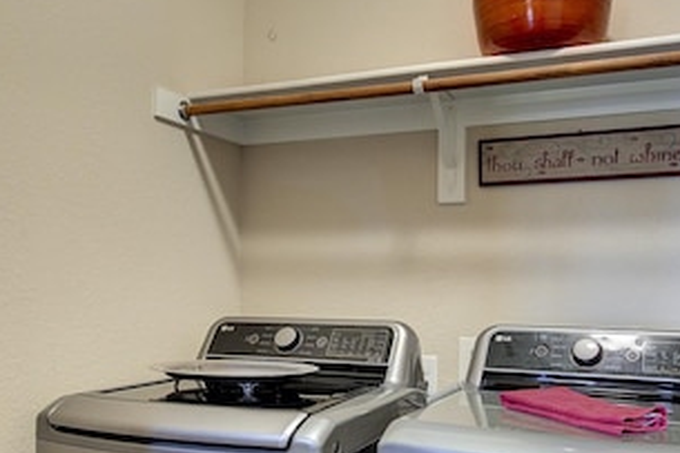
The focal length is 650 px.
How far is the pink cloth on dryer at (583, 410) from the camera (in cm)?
110.7
